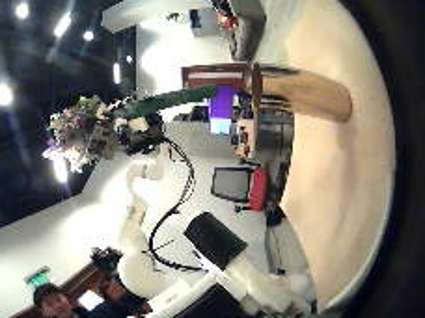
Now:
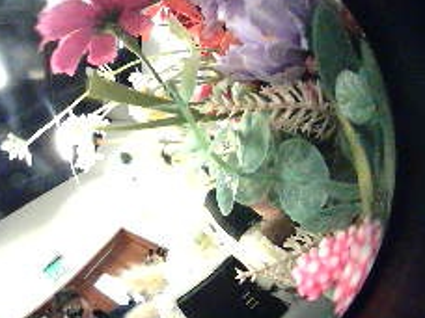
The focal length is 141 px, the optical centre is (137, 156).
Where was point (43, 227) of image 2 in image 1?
[33, 242]
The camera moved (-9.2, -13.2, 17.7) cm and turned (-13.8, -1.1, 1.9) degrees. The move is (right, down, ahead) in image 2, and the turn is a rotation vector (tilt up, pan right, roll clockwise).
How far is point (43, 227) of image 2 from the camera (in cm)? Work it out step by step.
In image 1: (33, 242)
Lens distortion: too large to triangulate
Estimated depth ≈ 160.7 cm
